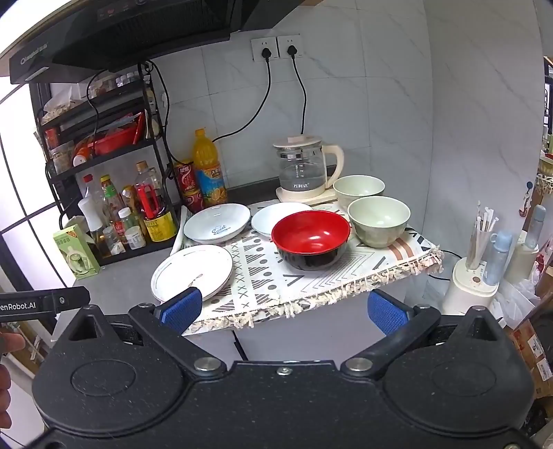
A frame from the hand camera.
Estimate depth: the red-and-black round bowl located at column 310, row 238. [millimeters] 588
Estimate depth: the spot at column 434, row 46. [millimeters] 767
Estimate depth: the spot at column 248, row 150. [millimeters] 841
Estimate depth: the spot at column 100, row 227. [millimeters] 630
